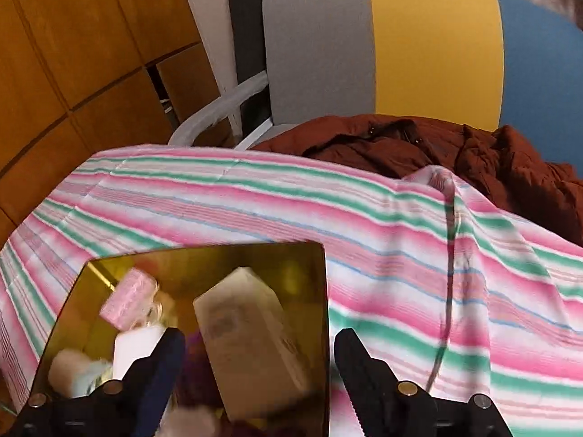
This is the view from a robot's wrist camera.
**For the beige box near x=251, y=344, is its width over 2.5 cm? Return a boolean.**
True

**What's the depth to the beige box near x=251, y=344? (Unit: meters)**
The range from the camera to the beige box near x=251, y=344 is 0.174 m.

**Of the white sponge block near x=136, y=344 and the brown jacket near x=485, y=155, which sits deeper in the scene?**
Of the pair the white sponge block near x=136, y=344 and the brown jacket near x=485, y=155, the one farther out is the brown jacket.

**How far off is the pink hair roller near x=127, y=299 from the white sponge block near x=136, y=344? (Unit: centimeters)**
The 3D distance between the white sponge block near x=136, y=344 and the pink hair roller near x=127, y=299 comes to 5.1 cm.

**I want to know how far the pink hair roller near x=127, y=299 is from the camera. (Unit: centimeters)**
In camera coordinates, the pink hair roller near x=127, y=299 has a depth of 26.2 cm.

